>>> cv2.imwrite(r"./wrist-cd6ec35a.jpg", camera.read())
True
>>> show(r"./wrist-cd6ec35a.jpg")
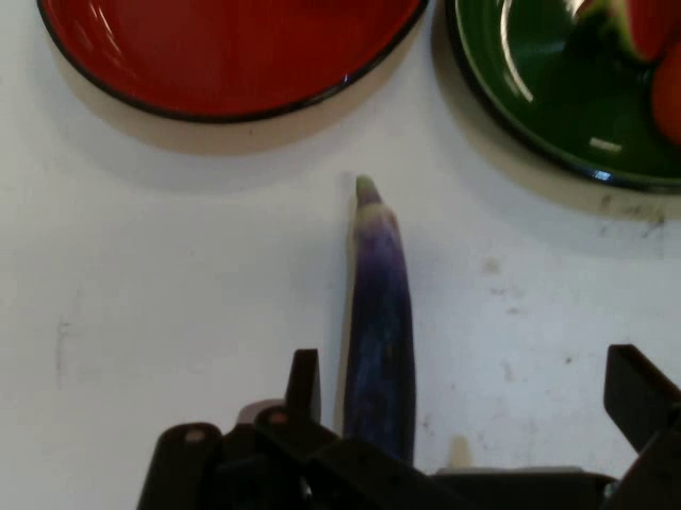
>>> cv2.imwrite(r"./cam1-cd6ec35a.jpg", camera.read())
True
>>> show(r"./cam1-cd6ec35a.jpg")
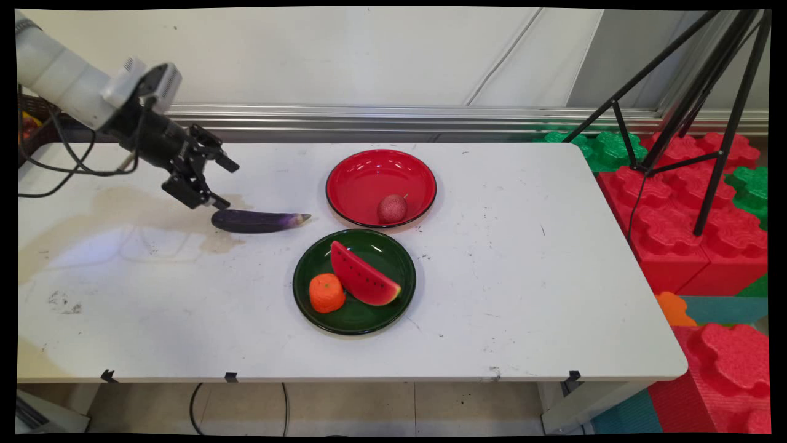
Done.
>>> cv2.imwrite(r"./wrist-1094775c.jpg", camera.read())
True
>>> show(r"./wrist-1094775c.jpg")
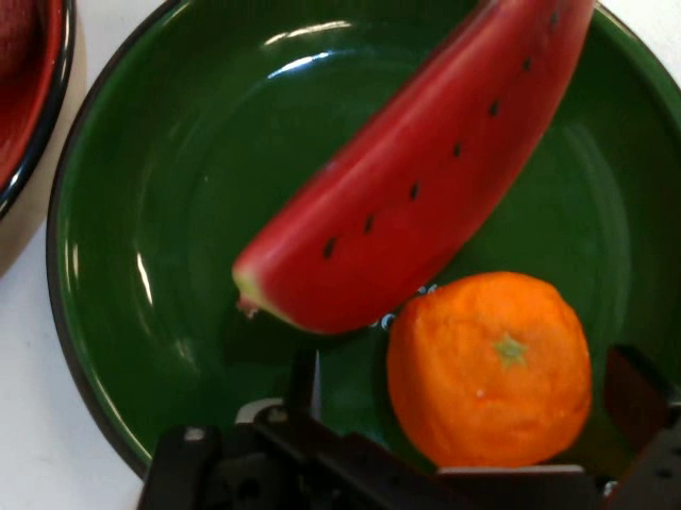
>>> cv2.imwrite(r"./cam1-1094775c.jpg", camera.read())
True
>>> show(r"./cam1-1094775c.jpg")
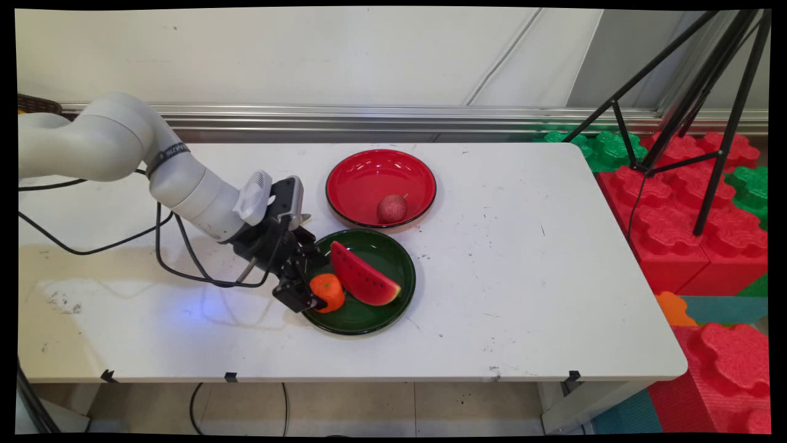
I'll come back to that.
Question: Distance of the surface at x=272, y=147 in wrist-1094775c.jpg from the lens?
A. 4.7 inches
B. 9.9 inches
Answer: B

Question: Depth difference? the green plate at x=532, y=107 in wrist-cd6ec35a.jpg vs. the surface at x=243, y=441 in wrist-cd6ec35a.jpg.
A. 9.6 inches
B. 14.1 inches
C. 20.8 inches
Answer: A

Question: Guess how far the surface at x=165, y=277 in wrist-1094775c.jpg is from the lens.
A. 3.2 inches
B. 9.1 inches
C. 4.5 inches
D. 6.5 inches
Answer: B

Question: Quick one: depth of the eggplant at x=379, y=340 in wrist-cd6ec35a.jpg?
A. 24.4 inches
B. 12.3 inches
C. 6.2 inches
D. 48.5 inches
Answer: B

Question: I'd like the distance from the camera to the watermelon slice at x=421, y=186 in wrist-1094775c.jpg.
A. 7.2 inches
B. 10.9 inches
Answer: A

